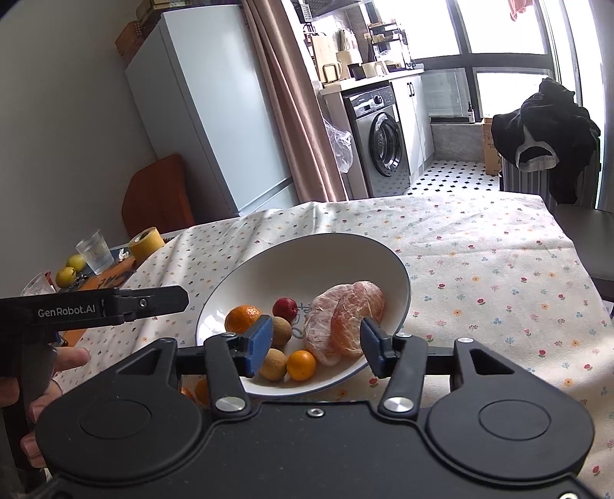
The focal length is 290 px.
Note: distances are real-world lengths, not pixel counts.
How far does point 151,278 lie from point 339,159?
3.977 feet

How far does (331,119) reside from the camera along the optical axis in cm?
149.2

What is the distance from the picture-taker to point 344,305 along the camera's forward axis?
22.9cm

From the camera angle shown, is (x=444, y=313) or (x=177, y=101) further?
(x=177, y=101)

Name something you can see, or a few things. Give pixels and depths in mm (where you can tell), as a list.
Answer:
- small kumquat [302, 364]: 210 mm
- glass [94, 251]
- yellow tape roll [147, 241]: 535 mm
- white bowl [307, 253]: 334 mm

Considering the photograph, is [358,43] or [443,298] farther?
[358,43]

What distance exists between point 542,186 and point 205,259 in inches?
45.43

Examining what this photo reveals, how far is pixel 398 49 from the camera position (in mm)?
2035

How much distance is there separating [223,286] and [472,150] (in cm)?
261.2

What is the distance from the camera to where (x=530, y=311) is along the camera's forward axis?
0.20 meters

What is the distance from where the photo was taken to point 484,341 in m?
0.20

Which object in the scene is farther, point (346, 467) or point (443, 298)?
point (443, 298)

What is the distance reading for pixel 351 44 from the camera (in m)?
2.04

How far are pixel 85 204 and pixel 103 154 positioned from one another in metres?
0.25

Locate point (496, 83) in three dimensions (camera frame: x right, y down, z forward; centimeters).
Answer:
(160.4, -149.3, 181.3)

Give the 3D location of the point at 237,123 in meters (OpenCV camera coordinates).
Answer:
(-0.299, -0.499, 0.997)

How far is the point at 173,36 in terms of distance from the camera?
0.70 meters

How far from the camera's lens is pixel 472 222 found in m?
0.34
